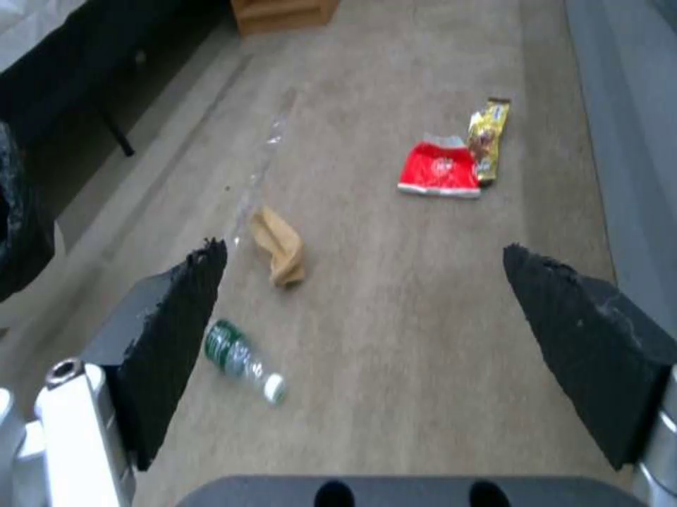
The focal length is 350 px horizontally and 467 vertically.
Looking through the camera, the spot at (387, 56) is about 43.4 inches away.
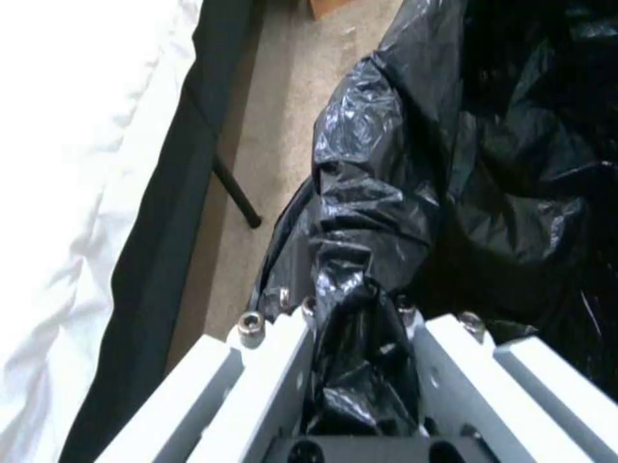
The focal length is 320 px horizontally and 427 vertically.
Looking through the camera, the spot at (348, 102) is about 5.0 inches away.
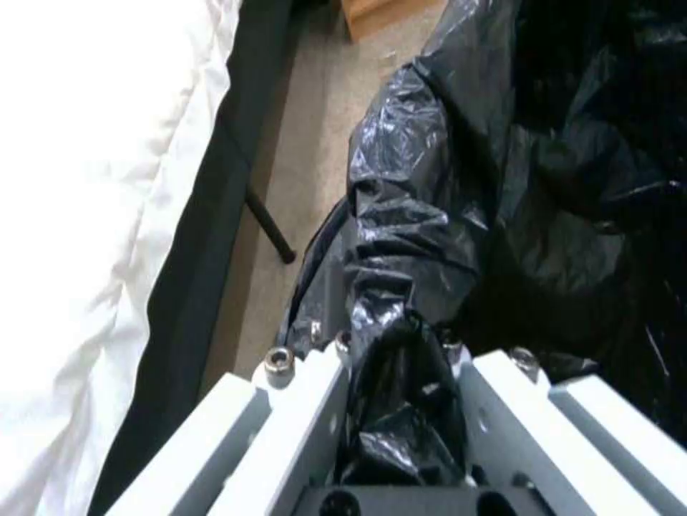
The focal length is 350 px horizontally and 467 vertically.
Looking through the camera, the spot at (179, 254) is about 16.6 inches away.
